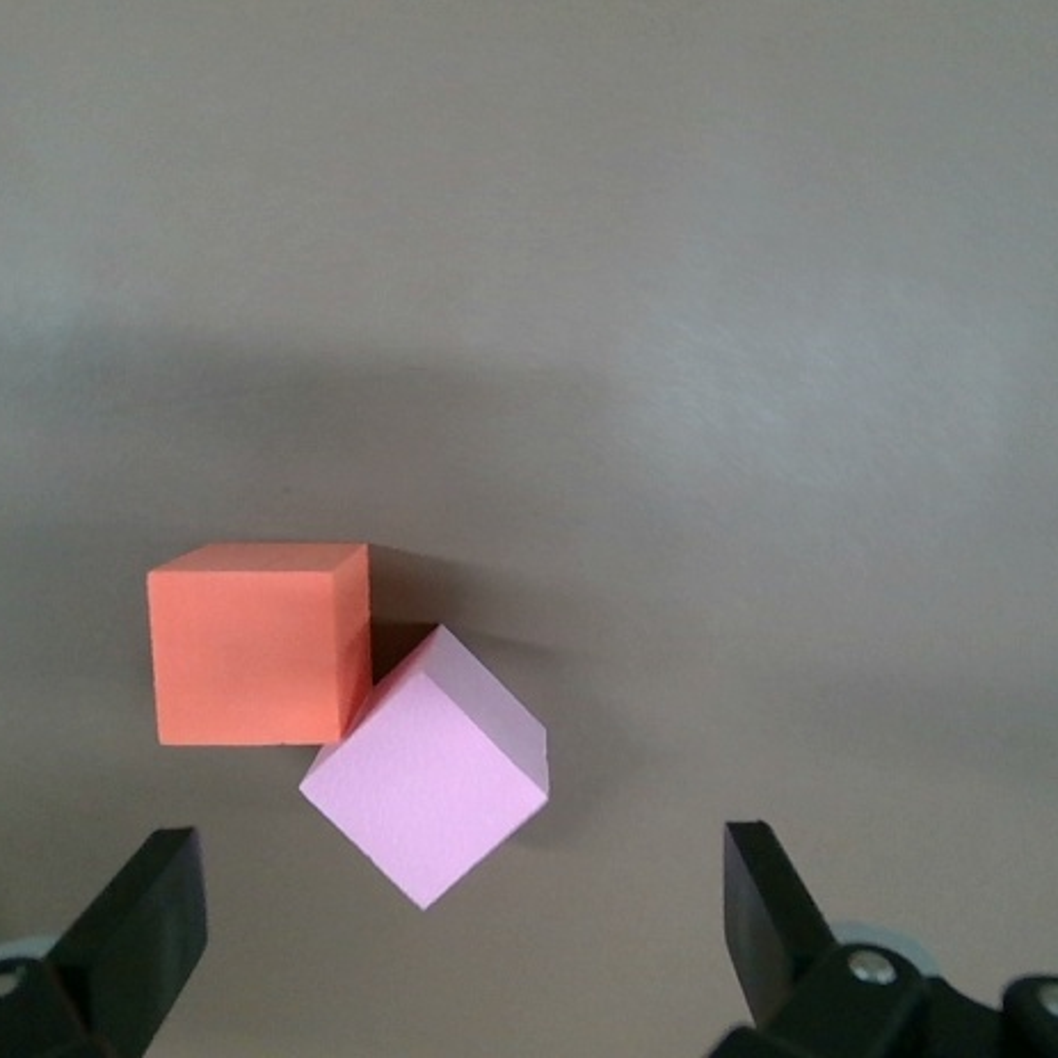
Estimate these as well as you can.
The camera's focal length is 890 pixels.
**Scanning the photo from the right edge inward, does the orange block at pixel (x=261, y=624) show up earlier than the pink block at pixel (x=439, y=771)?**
no

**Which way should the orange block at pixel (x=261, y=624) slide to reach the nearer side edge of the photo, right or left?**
left

